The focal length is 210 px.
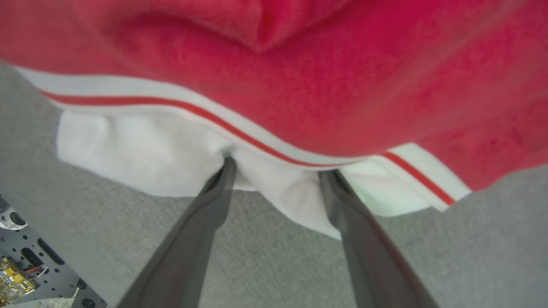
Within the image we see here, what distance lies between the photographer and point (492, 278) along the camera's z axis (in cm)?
11.3

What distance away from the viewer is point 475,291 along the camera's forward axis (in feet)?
0.381

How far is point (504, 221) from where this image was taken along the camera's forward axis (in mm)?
99
